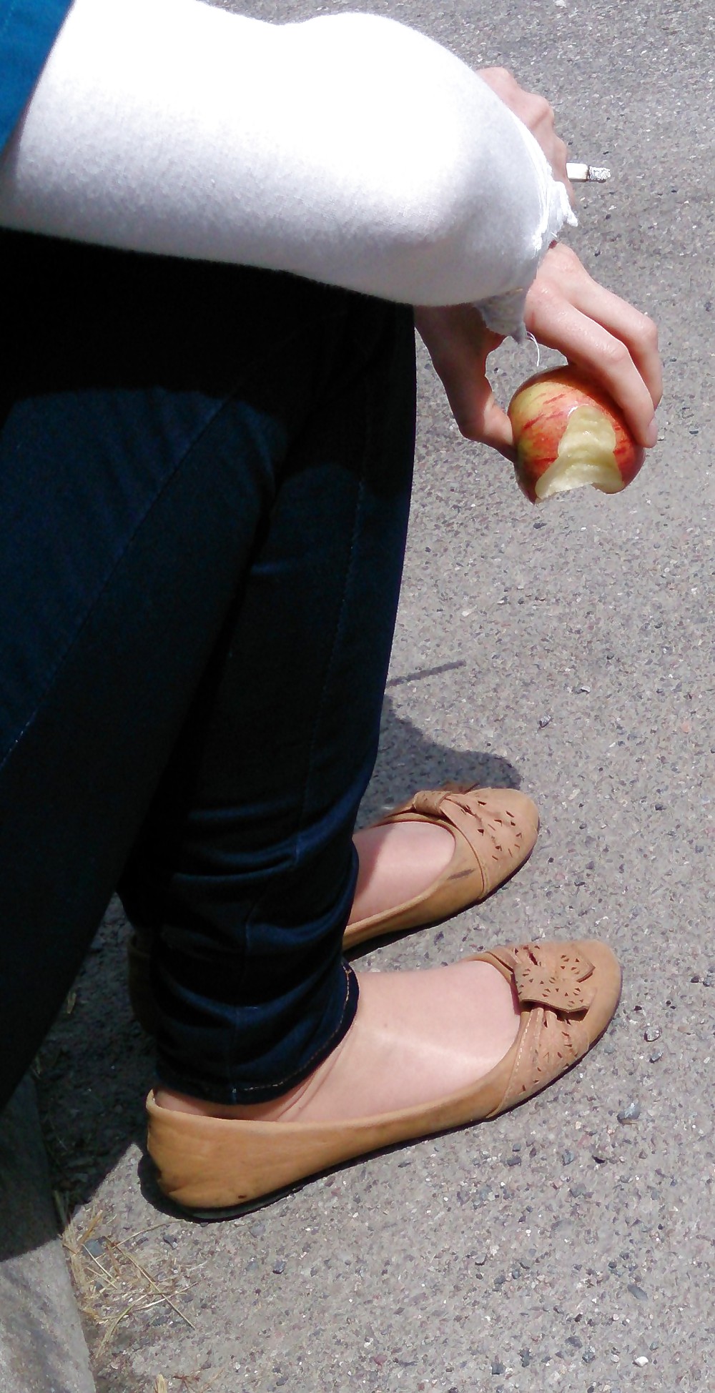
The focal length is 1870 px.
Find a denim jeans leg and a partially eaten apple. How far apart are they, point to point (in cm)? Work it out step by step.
Denim jeans leg: at (283, 750), depth ~ 77.1 cm
Partially eaten apple: at (570, 437), depth ~ 84.5 cm
Difference in the image plane ~ 18.9 cm
Depth difference = 84.5 - 77.1 = 7.4 cm
Straight-line distance = sqrt(difference in the image plane**2 + depth difference**2) = sqrt(18.9**2 + 7.4**2) = 20.3 cm
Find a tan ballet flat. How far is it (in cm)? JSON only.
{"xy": [305, 1147], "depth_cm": 90.0}
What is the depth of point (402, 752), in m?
1.166
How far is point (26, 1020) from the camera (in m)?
0.749
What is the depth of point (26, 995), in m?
0.742
